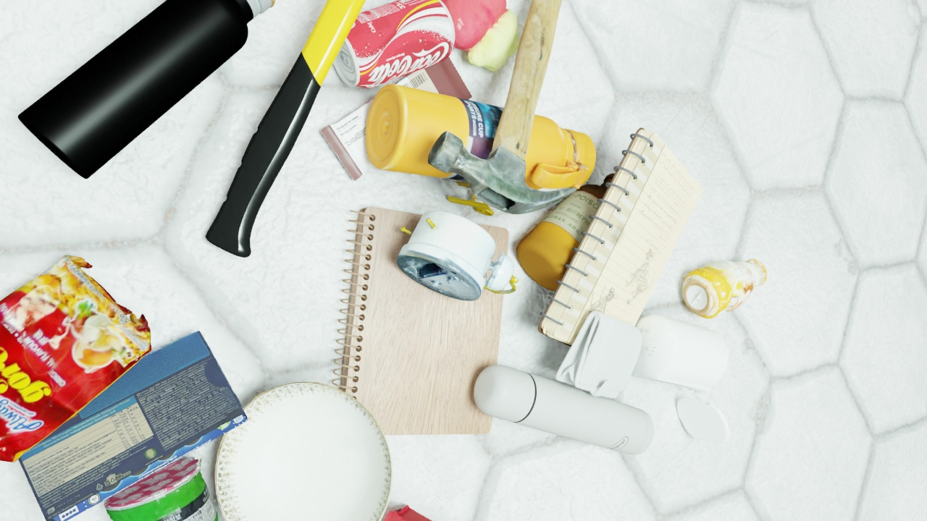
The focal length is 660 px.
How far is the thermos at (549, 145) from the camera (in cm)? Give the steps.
Edges: (366, 120), (595, 167)
Real span parallel to the image plane ~ 22.6 cm
Apparent span = sqrt((595 - 366)**2 + (167 - 120)**2) = 234 px
Depth = focal length * real span / apparent span = 660 * 22.6 / 234 = 63.7 cm
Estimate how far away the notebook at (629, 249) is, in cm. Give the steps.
Edges: (662, 140), (562, 342)
Real span parallel to the image plane ~ 23.6 cm
Apparent span = sqrt((662 - 562)**2 + (342 - 140)**2) = 225 px
Depth = focal length * real span / apparent span = 660 * 23.6 / 225 = 69.2 cm
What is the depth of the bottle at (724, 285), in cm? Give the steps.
Edges: (683, 302), (766, 269)
Real span parallel to the image plane ~ 10.9 cm
Apparent span = sqrt((766 - 683)**2 + (302 - 269)**2) = 89 px
Depth = focal length * real span / apparent span = 660 * 10.9 / 89 = 80.8 cm
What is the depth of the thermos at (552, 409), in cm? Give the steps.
Edges: (473, 384), (652, 436)
Real span parallel to the image plane ~ 19.5 cm
Apparent span = sqrt((652 - 473)**2 + (436 - 384)**2) = 186 px
Depth = focal length * real span / apparent span = 660 * 19.5 / 186 = 69.2 cm
